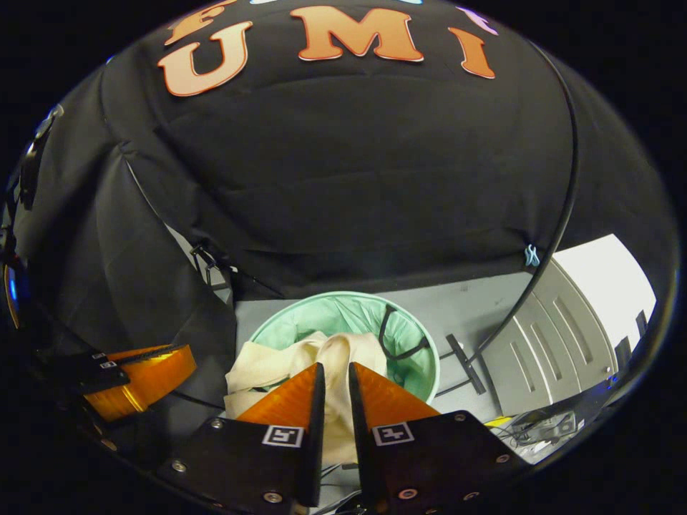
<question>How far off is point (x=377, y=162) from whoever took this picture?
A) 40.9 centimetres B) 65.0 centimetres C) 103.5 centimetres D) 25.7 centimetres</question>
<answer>B) 65.0 centimetres</answer>
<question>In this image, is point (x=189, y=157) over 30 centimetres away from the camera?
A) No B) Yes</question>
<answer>B) Yes</answer>
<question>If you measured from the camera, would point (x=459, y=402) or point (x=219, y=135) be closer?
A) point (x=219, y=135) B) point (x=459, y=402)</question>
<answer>A) point (x=219, y=135)</answer>
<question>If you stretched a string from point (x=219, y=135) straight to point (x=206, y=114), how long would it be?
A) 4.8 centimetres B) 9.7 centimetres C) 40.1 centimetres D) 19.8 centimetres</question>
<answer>B) 9.7 centimetres</answer>
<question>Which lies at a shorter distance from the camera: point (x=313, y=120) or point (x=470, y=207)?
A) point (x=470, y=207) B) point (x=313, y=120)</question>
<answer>B) point (x=313, y=120)</answer>
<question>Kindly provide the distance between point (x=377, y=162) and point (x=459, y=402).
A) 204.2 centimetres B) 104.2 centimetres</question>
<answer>B) 104.2 centimetres</answer>
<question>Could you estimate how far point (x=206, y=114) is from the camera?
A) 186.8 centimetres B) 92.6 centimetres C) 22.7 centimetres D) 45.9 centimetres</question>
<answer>D) 45.9 centimetres</answer>
